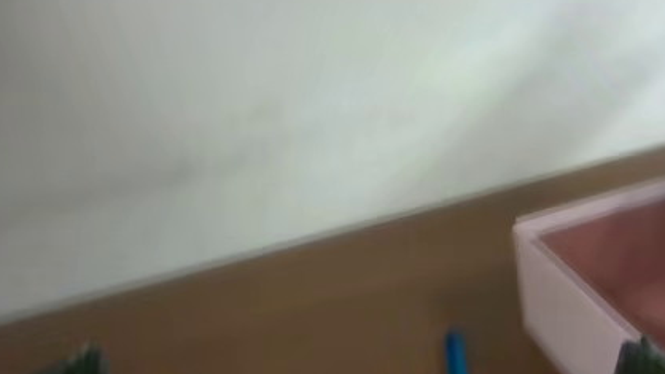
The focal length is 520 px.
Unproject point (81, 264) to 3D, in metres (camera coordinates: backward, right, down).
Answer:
(-0.657, -0.309, 0.097)

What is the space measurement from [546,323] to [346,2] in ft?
1.280

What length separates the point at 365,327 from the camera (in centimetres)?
46.2

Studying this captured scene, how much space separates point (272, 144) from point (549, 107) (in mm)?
341

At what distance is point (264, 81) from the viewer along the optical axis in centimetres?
59.3

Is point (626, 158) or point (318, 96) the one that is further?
point (626, 158)

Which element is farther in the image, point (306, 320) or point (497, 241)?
point (497, 241)

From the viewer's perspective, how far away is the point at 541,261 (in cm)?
33.9

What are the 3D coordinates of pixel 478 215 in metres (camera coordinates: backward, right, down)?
(-0.601, 0.173, 0.034)

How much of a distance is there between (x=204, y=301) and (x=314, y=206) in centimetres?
17.2

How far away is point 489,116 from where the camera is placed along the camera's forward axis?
2.041 ft

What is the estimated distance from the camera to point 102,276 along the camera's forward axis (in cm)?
66.4

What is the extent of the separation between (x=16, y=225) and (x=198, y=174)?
8.82 inches

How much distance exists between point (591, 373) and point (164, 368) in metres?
0.363

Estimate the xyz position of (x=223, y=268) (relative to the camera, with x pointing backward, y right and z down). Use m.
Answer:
(-0.641, -0.132, 0.099)

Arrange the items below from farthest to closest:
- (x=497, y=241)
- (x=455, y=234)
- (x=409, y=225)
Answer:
1. (x=409, y=225)
2. (x=455, y=234)
3. (x=497, y=241)

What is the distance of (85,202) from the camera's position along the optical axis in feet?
2.067

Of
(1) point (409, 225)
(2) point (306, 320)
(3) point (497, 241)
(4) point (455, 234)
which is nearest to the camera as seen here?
(2) point (306, 320)

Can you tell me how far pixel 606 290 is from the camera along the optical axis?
402mm

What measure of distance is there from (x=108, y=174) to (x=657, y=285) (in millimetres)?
577

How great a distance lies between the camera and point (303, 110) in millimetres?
607

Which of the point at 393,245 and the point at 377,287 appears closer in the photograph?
the point at 377,287

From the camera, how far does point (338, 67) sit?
0.592m
